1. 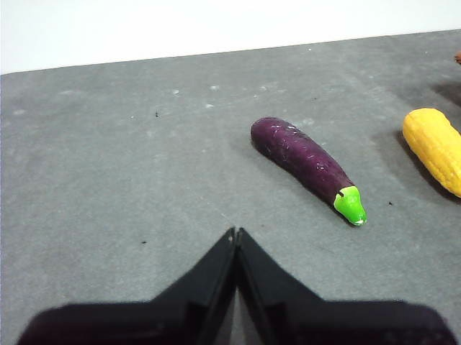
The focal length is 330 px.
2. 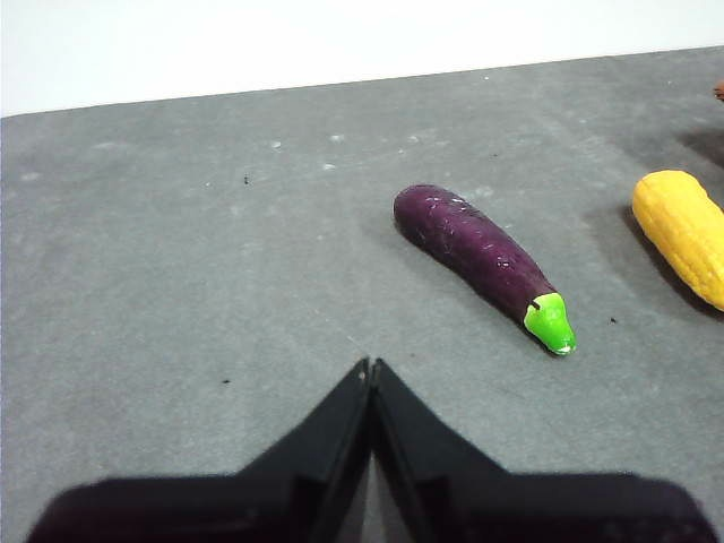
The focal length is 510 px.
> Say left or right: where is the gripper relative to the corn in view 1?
left
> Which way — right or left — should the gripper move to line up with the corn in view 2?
right
